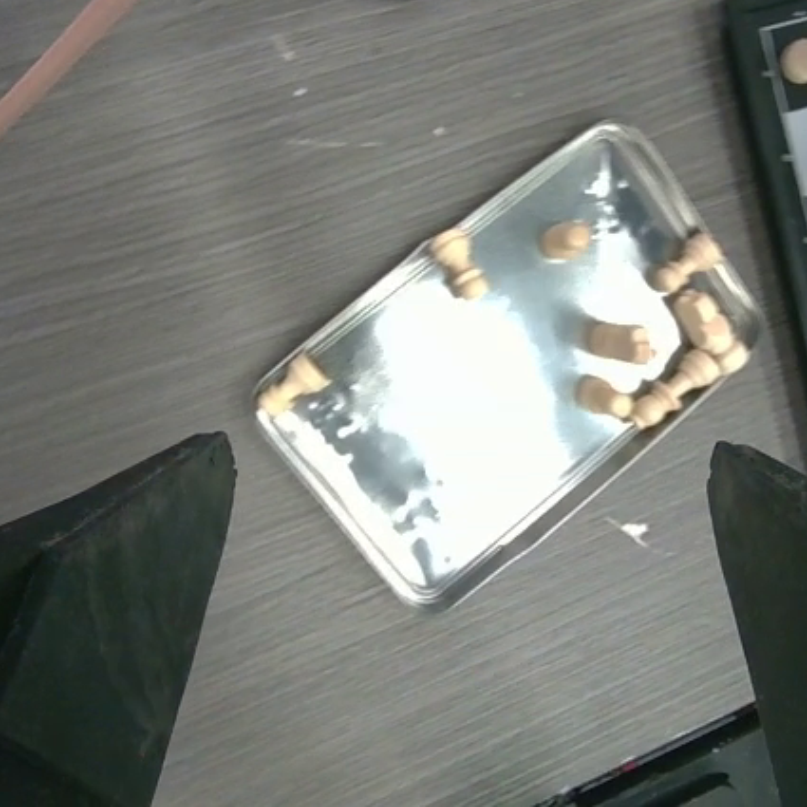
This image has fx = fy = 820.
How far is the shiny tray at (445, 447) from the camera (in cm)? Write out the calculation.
Real span ≈ 19.6 cm
Edge pixels: (333, 513), (697, 214)
Span in the image = √((697 - 333)² + (513 - 214)²) = 471 px
Depth = focal length · real span / span in the image = 820 · 19.6 / 471 = 34.1 cm
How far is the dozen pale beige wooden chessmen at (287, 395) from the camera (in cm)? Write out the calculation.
Real span ≈ 2.6 cm
Edge pixels: (270, 413), (317, 366)
Span in the image = √((317 - 270)² + (413 - 366)²) = 66 px
Depth = focal length · real span / span in the image = 820 · 2.6 / 66 = 32.3 cm
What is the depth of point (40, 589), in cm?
8.4
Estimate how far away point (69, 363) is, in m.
0.307
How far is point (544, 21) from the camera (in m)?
0.338
